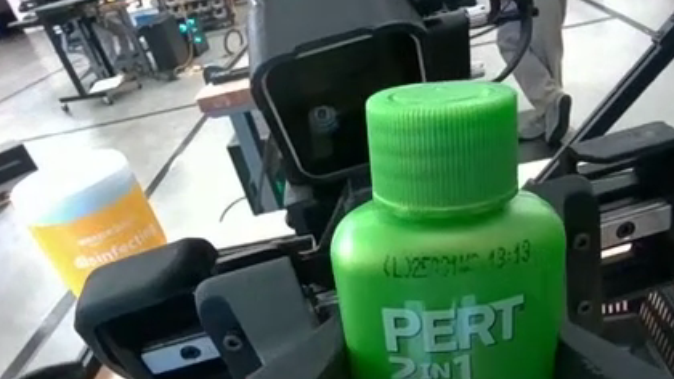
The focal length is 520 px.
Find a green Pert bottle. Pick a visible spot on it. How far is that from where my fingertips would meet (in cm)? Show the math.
Where the fingertips would meet: at (450, 351), depth ≈ 11.0 cm
Green Pert bottle: at (450, 249), depth ≈ 7.7 cm
Ahead = object depth - fingertip depth = 7.7 - 11.0 = -3.3 cm
Right of the fingertips ≈ -0.3 cm
Down from the fingertips ≈ -2.1 cm
Distance = √(ahead² + right² + down²) = √((-3.3)² + (-0.3)² + (-2.1)²) = 3.9 cm
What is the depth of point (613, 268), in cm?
18.0
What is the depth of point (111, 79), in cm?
526.1
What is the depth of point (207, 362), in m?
0.164
